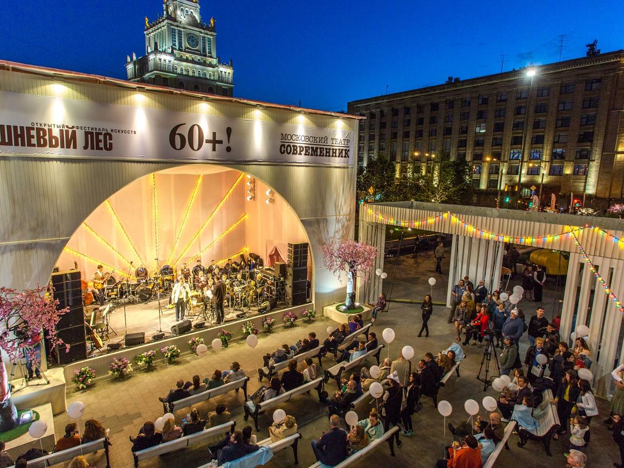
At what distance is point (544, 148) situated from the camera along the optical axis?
145ft

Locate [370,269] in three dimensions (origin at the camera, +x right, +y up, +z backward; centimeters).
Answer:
(215, -129, -1428)

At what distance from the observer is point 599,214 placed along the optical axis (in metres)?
32.6

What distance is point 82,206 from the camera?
906 cm

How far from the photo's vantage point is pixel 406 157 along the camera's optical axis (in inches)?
2245

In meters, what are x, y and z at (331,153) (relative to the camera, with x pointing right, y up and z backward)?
(0.70, 2.92, -14.09)

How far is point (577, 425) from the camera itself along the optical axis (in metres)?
6.46

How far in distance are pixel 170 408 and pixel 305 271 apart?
7335 millimetres

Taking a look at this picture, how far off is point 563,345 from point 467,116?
4708 centimetres

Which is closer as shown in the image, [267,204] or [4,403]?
[4,403]

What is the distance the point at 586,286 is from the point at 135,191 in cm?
1451

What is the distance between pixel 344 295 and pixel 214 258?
239 inches

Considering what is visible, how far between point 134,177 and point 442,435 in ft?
30.1

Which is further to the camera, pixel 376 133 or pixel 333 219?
pixel 376 133

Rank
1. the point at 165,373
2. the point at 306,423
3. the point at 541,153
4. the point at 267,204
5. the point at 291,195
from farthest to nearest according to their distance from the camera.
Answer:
the point at 541,153
the point at 267,204
the point at 291,195
the point at 165,373
the point at 306,423

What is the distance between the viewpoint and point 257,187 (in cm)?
1696

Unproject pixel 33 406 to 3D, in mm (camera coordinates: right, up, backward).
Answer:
(-5681, -3506, -7765)

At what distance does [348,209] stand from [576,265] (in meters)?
7.48

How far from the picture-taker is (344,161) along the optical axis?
14559mm

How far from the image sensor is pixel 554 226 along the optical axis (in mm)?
10227

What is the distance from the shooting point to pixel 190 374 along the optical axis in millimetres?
9751

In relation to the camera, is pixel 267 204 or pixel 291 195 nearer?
pixel 291 195

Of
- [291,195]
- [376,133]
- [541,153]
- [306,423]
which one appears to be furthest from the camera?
[376,133]
